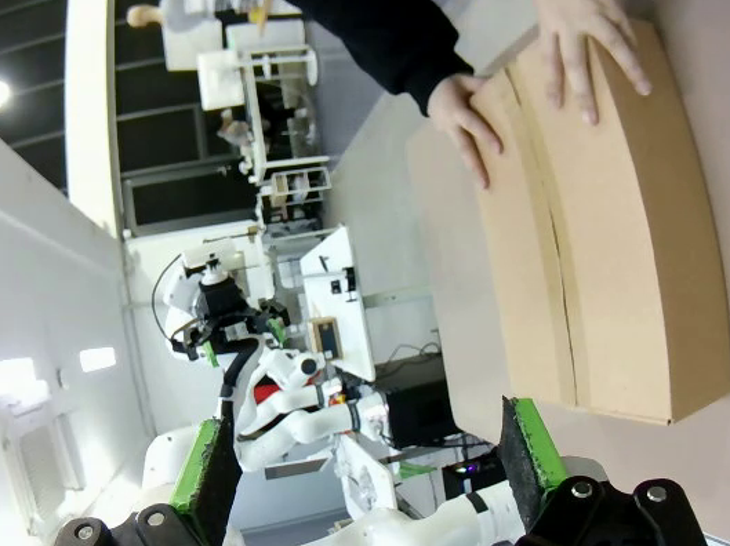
Say whether the box @ (x=607, y=237) sits closer to the lens than the spot at (x=449, y=155) does.
Options: Yes | No
Answer: Yes
Say whether the spot at (x=58, y=437) sits closer to the lens than the spot at (x=10, y=65) does.
Options: Yes | No
Answer: Yes
Say whether the spot at (x=650, y=14) sits closer to the lens than the spot at (x=336, y=342) does.
Options: No | Yes
Answer: Yes
Say whether the spot at (x=465, y=233) sits closer to the lens than the spot at (x=356, y=415) does.
Options: Yes | No
Answer: Yes
Give the 3D distance separating the box @ (x=607, y=237) and the spot at (x=449, y=155).
Options: 3.6 ft | 16.7 ft | 1.7 ft | 7.8 ft
Answer: 1.7 ft
